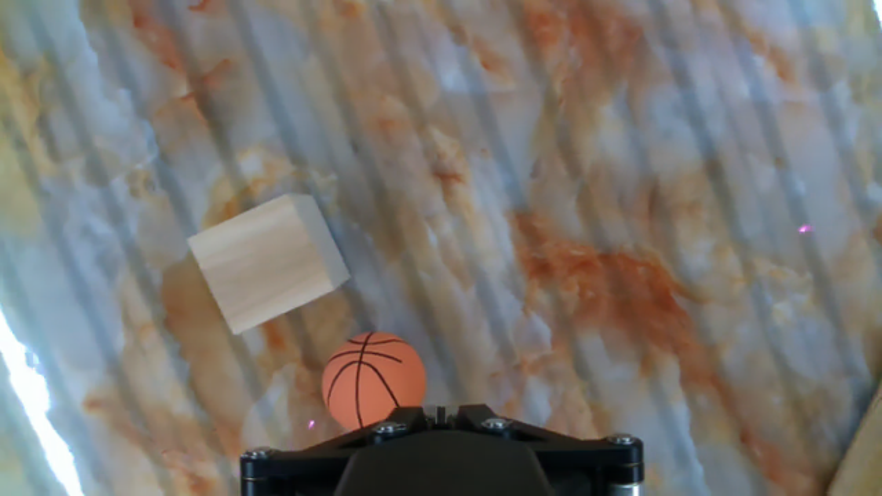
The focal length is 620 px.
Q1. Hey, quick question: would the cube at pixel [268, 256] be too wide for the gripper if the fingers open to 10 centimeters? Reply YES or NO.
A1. NO

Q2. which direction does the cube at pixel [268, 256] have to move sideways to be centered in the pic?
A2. right

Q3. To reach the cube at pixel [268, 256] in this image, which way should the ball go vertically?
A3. up

